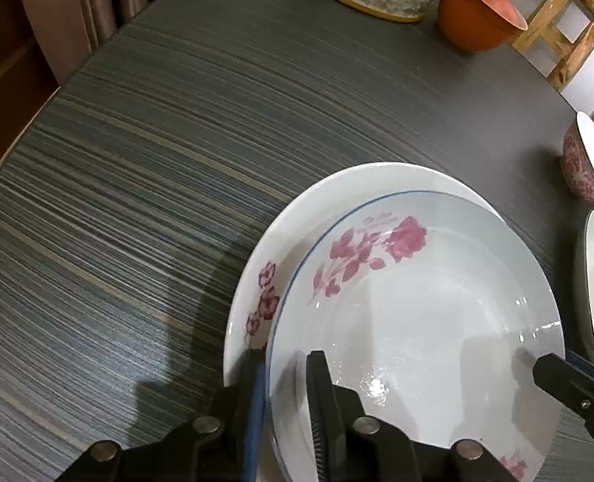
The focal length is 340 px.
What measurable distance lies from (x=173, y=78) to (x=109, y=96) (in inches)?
1.54

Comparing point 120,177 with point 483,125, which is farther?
point 483,125

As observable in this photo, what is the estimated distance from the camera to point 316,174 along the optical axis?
179 millimetres

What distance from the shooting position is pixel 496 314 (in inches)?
6.46

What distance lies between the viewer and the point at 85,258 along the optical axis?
0.438 feet

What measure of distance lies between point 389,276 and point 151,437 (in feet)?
0.43

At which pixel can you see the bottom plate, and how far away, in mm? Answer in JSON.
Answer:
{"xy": [260, 275], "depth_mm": 120}

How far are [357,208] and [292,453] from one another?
95mm

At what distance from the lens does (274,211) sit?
16.6 cm

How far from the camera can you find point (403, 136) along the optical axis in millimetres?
207

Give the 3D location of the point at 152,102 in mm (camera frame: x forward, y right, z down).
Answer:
(165, -80, -79)

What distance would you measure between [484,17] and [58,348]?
1.262 ft

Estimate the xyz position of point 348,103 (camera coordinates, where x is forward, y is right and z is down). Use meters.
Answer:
(0.201, 0.033, -0.088)

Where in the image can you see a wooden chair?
(564, 16)

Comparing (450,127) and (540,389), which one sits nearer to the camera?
(540,389)

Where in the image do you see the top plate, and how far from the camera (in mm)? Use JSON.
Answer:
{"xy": [416, 330], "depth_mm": 153}

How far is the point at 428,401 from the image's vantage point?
0.475 ft

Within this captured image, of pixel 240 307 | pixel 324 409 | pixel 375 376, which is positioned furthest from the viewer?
pixel 375 376

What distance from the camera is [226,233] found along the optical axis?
0.16 m

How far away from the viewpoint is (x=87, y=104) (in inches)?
6.05
